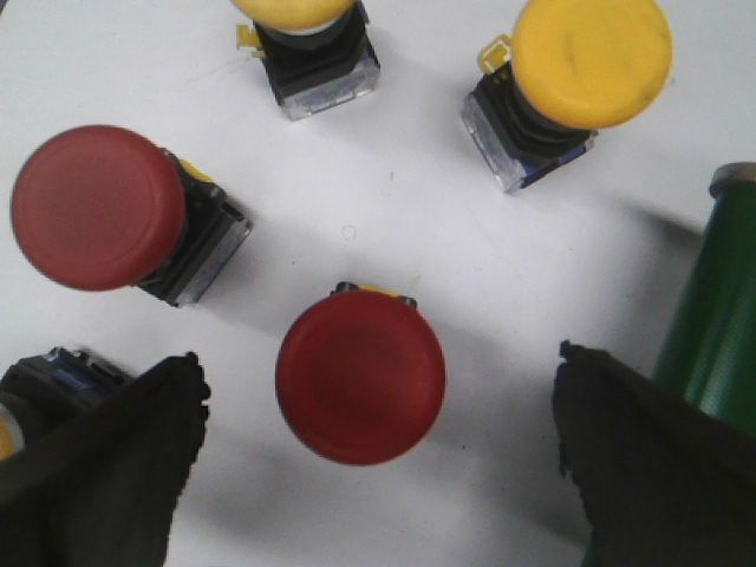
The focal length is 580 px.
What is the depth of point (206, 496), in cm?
19.8
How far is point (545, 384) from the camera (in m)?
0.203
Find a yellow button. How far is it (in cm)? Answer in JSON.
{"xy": [592, 59], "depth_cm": 13.7}
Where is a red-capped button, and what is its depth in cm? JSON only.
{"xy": [98, 212], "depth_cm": 13.2}
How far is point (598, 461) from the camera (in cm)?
9.7
